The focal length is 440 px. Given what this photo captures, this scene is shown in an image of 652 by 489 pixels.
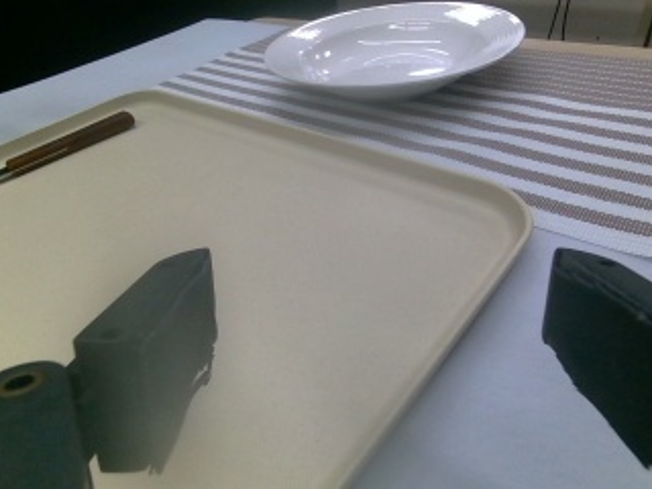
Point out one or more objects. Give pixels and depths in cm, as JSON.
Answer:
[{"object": "tray", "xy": [265, 204], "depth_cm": 25.7}]

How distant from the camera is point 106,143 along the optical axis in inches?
14.01

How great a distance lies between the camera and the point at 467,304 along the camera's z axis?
176 millimetres

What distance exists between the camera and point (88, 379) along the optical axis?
0.067m

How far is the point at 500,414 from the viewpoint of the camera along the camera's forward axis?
14.6 centimetres

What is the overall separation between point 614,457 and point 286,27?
57.1 cm

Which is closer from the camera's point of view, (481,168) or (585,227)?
(585,227)

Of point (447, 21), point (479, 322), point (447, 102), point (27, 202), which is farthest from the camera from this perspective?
point (447, 21)

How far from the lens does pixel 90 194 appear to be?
0.296 metres

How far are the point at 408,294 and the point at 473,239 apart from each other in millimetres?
46

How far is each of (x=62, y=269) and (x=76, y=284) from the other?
19mm

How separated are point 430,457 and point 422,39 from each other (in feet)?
1.243

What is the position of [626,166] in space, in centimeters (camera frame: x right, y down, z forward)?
(16.8, -4.4, 24.0)

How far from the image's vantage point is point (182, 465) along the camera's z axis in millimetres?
145

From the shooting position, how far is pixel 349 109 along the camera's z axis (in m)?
0.349

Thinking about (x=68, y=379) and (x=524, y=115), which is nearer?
(x=68, y=379)

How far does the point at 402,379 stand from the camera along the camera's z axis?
0.156 metres

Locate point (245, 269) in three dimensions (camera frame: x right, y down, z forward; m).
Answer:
(-0.039, 0.012, 0.216)
